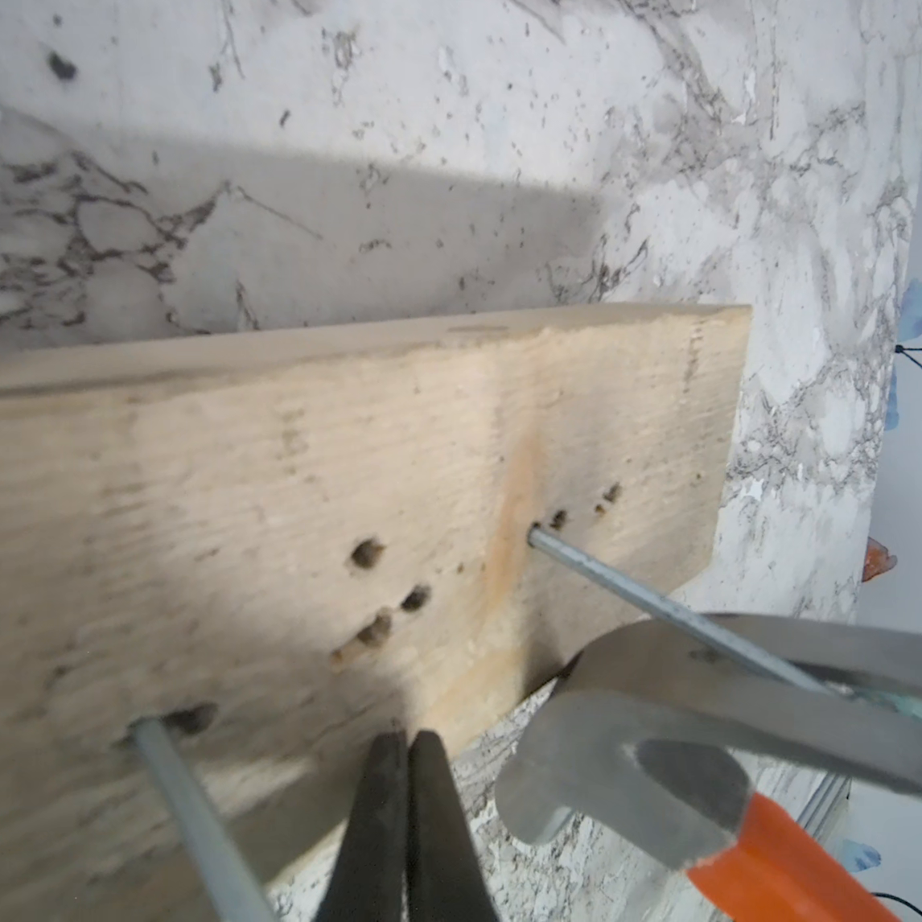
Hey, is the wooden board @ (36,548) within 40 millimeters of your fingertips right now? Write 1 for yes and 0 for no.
0

